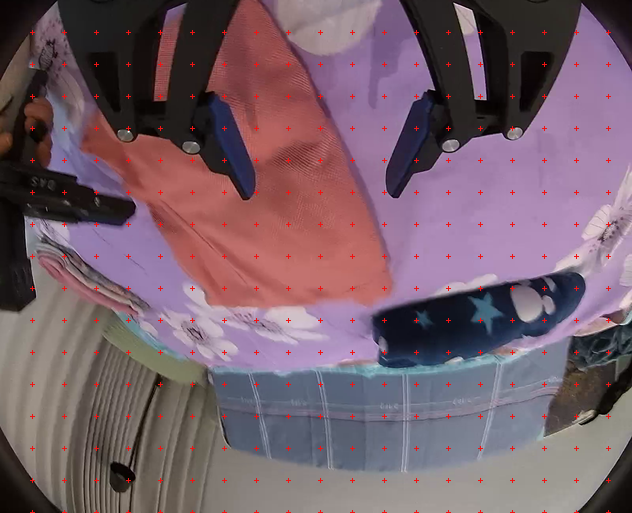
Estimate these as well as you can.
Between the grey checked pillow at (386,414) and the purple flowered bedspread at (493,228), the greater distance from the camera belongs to the grey checked pillow.
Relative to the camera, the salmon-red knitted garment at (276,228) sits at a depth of 175 millimetres.
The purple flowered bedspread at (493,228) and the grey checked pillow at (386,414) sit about 769 millimetres from each other.
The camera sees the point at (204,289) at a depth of 266 millimetres.
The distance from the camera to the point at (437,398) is 617 millimetres.
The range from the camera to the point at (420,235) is 188 millimetres.
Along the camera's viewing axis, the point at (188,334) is 596 millimetres out.
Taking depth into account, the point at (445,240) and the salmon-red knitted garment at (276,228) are 142 millimetres apart.
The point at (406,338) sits 277 millimetres from the camera.
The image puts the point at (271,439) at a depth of 854 millimetres.
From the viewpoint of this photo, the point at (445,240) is 192 millimetres away.
